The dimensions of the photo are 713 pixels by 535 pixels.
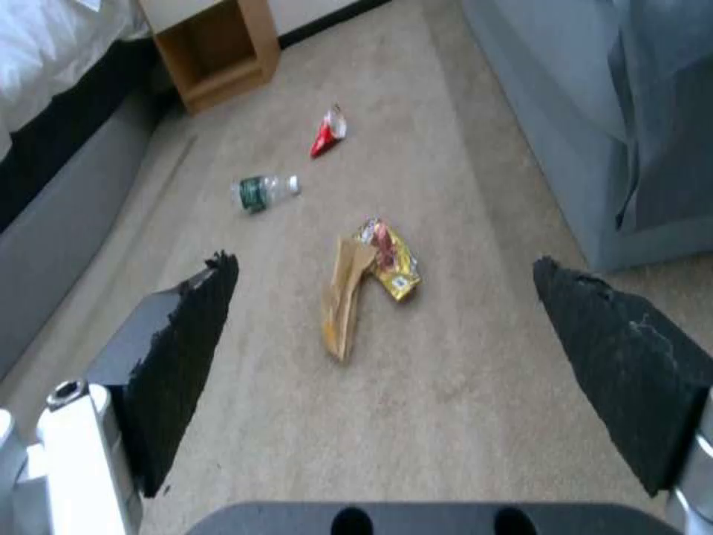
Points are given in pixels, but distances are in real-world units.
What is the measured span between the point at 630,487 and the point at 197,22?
1.899 meters

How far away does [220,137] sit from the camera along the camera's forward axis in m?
1.348

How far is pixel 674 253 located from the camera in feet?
1.570

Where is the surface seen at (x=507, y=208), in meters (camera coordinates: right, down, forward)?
(0.275, -0.082, 0.658)

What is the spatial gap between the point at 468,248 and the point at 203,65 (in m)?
1.584

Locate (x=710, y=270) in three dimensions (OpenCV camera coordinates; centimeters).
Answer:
(45.6, 0.2, 46.3)

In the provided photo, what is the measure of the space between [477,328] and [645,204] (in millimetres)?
232

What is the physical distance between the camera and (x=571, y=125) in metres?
0.492

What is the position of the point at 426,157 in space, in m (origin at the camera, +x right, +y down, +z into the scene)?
(0.162, -0.194, 0.838)

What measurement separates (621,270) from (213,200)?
0.985 metres

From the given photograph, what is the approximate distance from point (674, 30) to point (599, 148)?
0.433ft

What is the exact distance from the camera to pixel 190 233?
99.1cm

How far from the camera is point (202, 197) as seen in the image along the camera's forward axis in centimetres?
110.3

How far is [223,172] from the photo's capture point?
1.153 m

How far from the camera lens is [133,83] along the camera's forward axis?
142.5cm

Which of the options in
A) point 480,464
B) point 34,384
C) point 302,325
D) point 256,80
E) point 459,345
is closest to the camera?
point 480,464

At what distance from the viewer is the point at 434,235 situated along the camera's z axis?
678mm

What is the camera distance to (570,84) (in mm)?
465

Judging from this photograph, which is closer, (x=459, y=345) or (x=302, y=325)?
(x=459, y=345)

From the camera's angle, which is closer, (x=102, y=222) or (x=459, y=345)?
(x=459, y=345)

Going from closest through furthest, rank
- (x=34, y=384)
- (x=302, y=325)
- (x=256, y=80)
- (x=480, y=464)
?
(x=480, y=464) < (x=302, y=325) < (x=34, y=384) < (x=256, y=80)

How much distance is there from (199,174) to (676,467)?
131.1cm

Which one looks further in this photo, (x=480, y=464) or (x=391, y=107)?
(x=391, y=107)
